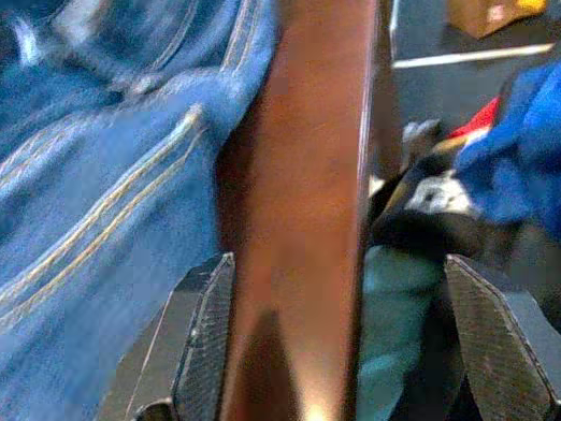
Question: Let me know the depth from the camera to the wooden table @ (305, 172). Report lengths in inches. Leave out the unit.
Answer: 7.0

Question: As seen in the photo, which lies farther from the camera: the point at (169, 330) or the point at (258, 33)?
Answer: point at (258, 33)

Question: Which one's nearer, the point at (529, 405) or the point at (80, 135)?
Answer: point at (529, 405)

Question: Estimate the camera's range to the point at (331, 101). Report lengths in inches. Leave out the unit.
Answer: 8.2

